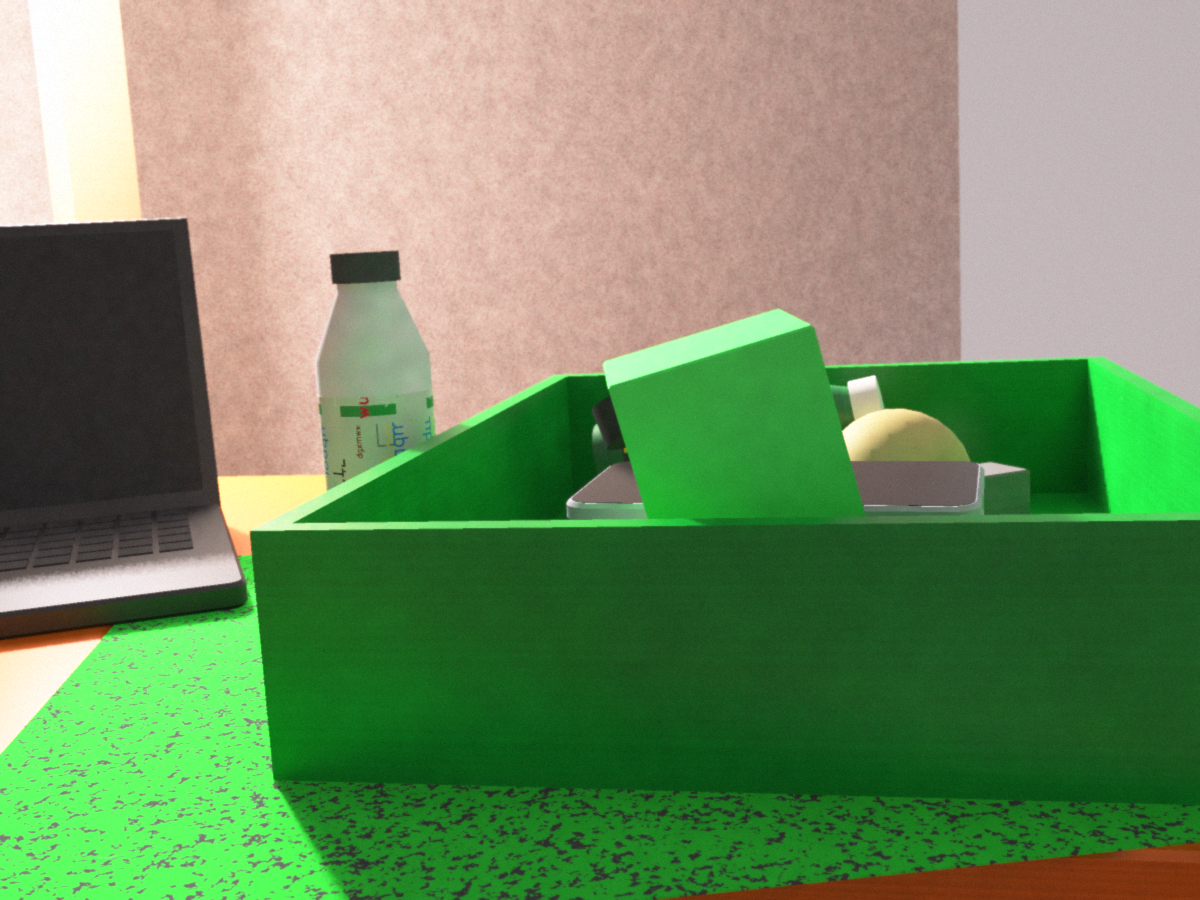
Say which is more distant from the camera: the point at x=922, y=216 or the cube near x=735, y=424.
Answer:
the point at x=922, y=216
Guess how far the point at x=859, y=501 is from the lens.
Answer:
39 centimeters
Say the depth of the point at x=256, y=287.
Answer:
372 centimeters
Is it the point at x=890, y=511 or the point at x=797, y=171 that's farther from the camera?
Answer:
the point at x=797, y=171
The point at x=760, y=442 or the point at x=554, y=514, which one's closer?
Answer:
the point at x=760, y=442
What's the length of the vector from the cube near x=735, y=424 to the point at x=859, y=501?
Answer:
4 centimeters
